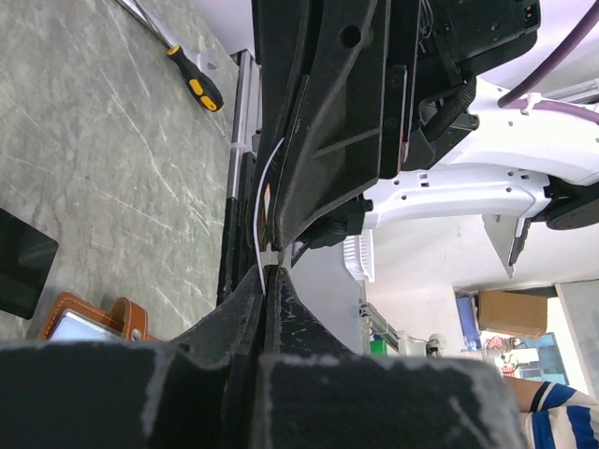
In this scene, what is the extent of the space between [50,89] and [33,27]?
46mm

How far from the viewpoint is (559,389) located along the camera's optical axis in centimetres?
129.6

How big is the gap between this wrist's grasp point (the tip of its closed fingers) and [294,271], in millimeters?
475

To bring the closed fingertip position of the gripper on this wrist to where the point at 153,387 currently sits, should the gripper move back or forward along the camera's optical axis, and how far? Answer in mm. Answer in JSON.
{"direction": "back", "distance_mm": 117}

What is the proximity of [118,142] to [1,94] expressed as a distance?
0.309 ft

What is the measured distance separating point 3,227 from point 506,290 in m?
2.650

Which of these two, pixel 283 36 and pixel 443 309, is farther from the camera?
pixel 443 309

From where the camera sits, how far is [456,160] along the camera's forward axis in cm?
34.1

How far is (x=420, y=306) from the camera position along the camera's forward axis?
2.513 meters

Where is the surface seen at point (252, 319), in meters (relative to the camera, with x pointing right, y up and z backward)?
(-0.011, -0.022, -0.092)

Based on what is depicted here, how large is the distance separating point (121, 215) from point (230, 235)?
0.157 m

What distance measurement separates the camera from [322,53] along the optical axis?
0.476 ft

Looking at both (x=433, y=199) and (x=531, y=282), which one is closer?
(x=433, y=199)

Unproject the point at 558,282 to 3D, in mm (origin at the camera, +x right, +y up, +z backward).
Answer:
(1529, -346, -2415)

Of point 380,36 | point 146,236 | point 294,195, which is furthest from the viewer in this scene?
point 146,236

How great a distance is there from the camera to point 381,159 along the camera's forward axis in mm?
187

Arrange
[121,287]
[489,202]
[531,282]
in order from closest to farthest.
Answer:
[121,287], [489,202], [531,282]

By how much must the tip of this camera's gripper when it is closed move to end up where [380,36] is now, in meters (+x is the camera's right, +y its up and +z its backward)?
(0.042, 0.092, -0.010)

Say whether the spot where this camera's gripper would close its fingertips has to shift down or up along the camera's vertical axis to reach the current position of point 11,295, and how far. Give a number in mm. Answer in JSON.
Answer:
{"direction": "down", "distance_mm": 23}

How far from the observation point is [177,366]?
37 mm

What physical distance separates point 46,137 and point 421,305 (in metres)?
2.492

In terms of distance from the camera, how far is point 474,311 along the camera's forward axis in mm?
2435

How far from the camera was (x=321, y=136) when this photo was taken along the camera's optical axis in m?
0.151

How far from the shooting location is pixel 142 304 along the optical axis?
0.324 metres

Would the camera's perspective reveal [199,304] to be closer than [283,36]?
No

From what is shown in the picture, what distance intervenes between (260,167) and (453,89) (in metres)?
0.184

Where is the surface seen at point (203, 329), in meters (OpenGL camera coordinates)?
(-0.021, -0.023, -0.086)
